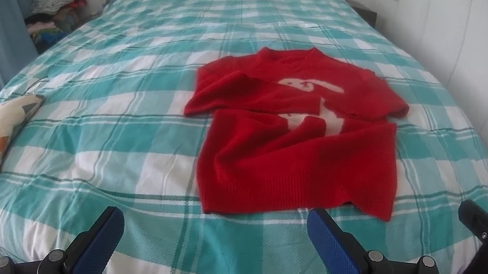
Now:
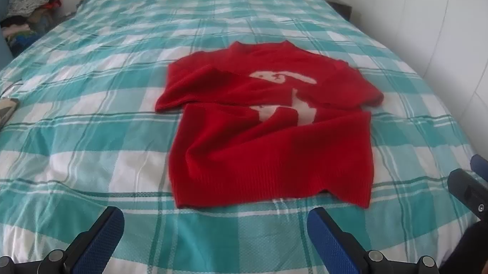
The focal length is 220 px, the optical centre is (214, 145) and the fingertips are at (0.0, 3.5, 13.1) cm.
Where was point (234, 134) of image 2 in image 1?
[262, 142]
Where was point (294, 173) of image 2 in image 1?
[320, 184]
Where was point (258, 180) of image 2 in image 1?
[284, 189]
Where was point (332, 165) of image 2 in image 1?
[357, 177]
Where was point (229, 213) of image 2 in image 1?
[254, 220]
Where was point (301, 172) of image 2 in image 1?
[326, 182]
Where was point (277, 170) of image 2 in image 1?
[303, 180]
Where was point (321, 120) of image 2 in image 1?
[347, 130]
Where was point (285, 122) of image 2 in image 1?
[313, 132]
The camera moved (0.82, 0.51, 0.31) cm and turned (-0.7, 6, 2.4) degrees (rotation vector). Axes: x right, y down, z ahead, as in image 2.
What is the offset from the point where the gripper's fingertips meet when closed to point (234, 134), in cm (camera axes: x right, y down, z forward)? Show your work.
Match in image 1: (262, 142)
Lens distortion: small
Without the rotation = (262, 142) rotated by (0.7, -6, -2.4) degrees = (238, 138)
Parallax in x = 238 − 234 = 4 px, too small to triangulate
Depth by eye ≈ 31.3 cm
Right of the camera = (x − centre x) × depth ÷ focal length = (234 − 214) × 31.3 ÷ 220 = 2.8 cm
Down from the camera = (y − centre y) × depth ÷ focal length = (134 − 145) × 31.3 ÷ 220 = -1.6 cm
From the fingertips = (right, down, depth) − fingertips = (2.8, -1.6, 31.3) − (0.0, 3.5, 13.1) = (2.8, -5.1, 18.2) cm
Is that point where the fingertips would close? no
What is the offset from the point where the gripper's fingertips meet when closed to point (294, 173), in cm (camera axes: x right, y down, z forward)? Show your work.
Match in image 1: (320, 184)
Lens distortion: too large to triangulate
Depth by eye ≈ 26.3 cm
Right of the camera ≈ 10.1 cm
Down from the camera ≈ 3.5 cm
From the fingertips = (right, down, depth) − fingertips = (10.1, 3.5, 26.3) − (0.0, 3.5, 13.1) = (10.1, 0.0, 13.2) cm
Is that point where the fingertips would close? no
